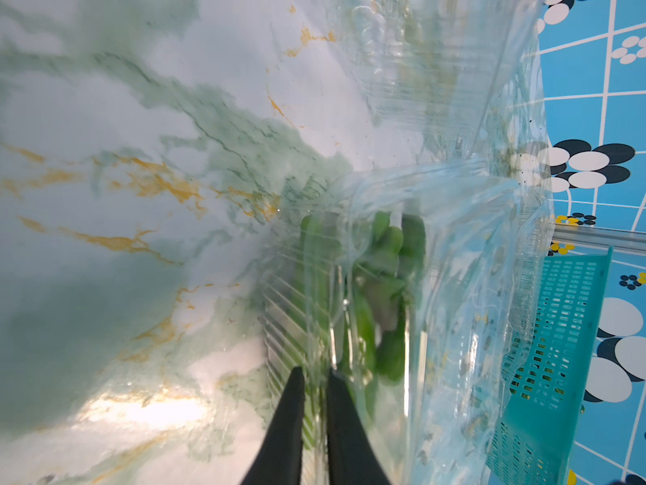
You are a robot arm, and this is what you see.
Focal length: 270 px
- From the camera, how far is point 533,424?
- About 12.5 inches.
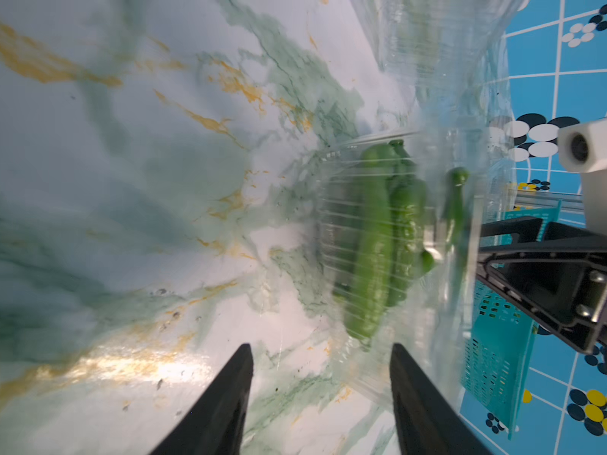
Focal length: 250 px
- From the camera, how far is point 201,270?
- About 5.0 inches.
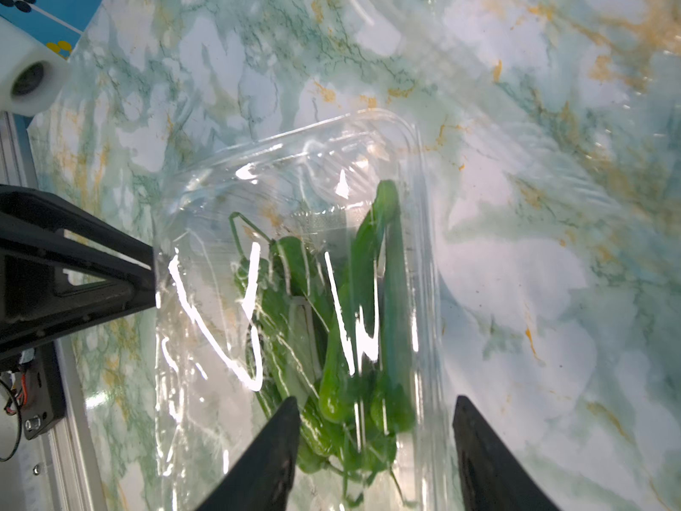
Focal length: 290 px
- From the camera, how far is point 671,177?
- About 4.0 inches.
